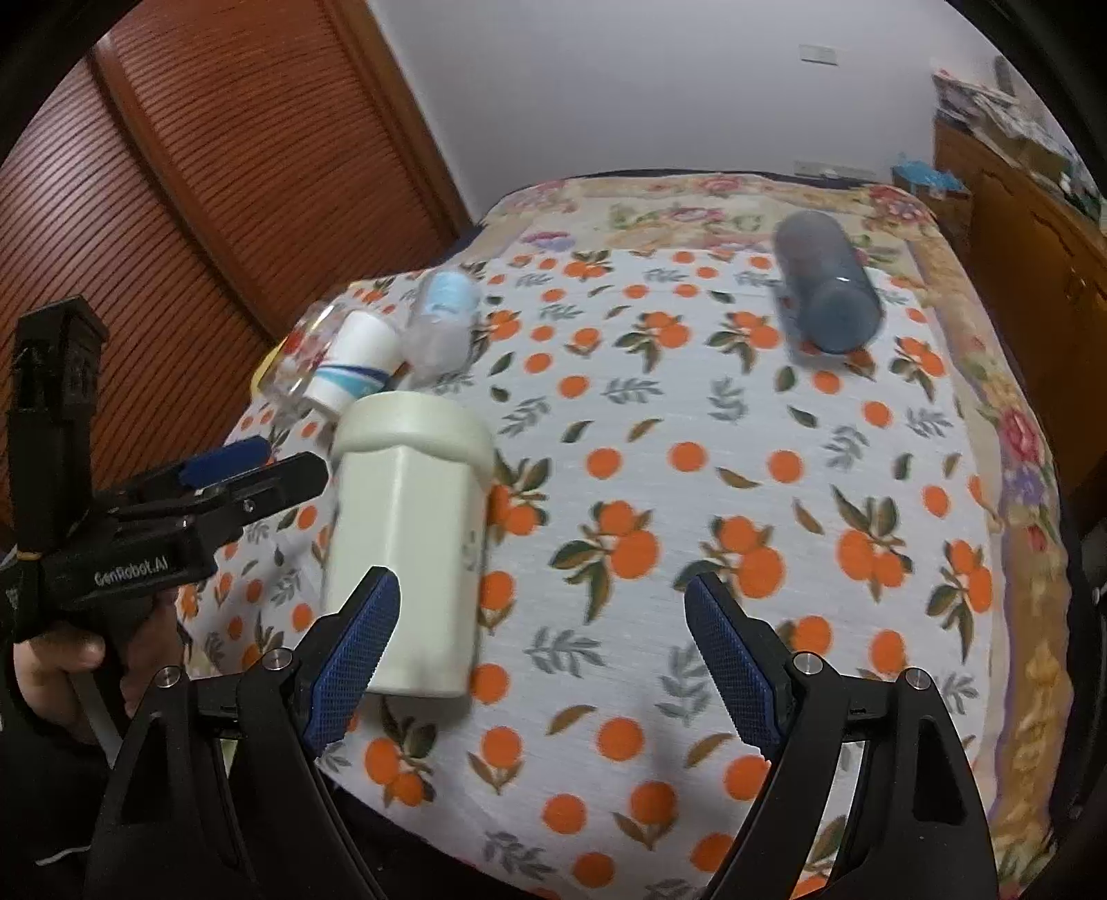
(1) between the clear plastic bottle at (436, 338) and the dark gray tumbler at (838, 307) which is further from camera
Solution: the clear plastic bottle
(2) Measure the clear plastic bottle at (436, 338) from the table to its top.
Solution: 55 mm
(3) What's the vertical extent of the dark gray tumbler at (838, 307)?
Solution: 63 mm
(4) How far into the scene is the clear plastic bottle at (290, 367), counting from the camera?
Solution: 349 mm
